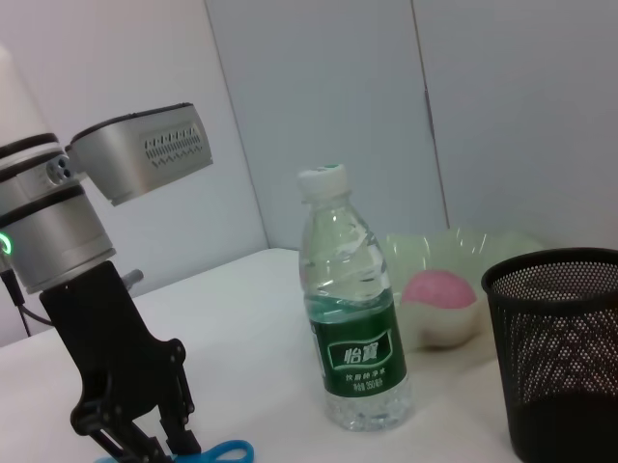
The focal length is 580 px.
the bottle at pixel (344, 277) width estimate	6 cm
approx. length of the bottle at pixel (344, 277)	18 cm
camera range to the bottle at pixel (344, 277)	37 cm
